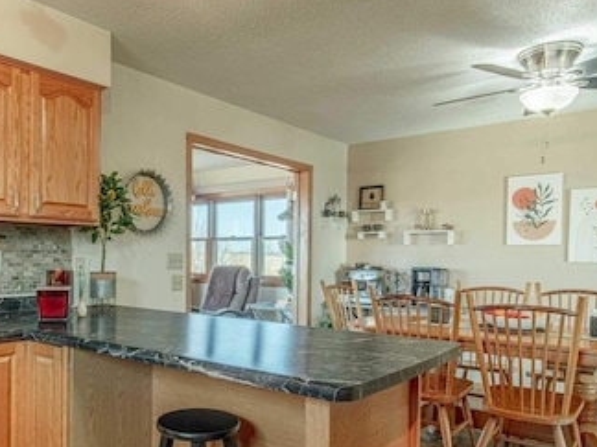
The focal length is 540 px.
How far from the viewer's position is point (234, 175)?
24.1 ft

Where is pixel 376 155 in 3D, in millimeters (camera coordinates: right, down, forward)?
(743, -665, 5711)

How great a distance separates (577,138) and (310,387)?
428cm

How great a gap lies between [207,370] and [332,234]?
166 inches

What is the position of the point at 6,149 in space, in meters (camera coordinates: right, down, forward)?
(-1.31, -0.33, 2.26)

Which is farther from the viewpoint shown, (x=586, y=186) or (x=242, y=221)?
(x=242, y=221)

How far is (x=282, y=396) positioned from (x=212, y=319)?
726mm

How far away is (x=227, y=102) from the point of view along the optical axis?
4181mm

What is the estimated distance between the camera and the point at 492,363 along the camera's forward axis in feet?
10.6

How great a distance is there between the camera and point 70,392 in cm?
191

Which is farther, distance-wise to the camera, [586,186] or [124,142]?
[586,186]

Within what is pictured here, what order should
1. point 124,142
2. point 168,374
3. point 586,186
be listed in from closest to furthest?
point 168,374, point 124,142, point 586,186

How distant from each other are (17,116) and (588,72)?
296cm

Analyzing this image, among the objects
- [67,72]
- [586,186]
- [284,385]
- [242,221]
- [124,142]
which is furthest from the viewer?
[242,221]

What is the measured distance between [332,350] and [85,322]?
3.79 ft

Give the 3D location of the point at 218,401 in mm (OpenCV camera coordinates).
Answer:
(-306, 678, 1960)

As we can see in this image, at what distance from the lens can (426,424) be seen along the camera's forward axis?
11.5ft

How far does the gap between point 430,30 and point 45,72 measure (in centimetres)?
199

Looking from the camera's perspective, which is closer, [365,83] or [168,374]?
[168,374]

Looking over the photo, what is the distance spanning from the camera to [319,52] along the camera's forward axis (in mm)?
3306

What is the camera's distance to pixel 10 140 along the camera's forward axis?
7.48ft

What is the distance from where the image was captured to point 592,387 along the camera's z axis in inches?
122

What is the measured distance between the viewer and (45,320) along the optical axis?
7.35 feet
